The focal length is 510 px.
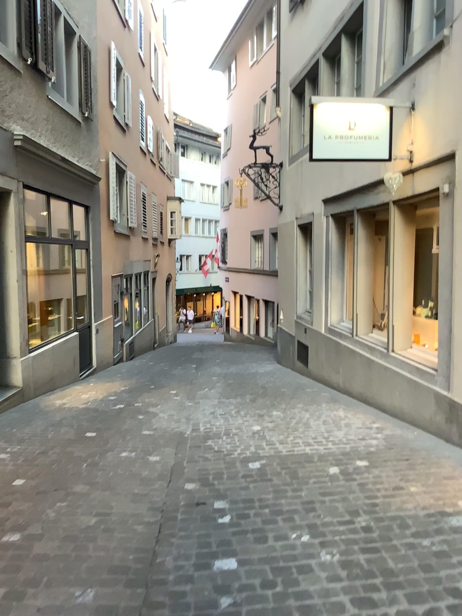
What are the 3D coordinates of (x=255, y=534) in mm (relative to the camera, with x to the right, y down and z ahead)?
(138, 1280, 2801)

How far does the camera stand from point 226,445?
450 centimetres

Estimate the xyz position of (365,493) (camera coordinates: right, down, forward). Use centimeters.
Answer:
(88, 125, 332)

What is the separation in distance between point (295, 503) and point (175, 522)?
0.77 meters

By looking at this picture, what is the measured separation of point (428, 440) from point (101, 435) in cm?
296

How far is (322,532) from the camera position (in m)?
2.80

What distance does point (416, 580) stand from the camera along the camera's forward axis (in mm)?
2291

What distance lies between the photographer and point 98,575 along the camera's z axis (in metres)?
2.38

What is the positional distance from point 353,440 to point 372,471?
836 mm

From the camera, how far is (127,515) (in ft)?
10.00

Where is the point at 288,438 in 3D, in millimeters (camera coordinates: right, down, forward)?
(539, 1255, 4680)

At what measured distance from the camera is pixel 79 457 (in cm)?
409

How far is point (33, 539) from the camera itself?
270 cm

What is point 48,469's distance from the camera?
3789 mm

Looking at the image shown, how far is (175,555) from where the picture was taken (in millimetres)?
2588
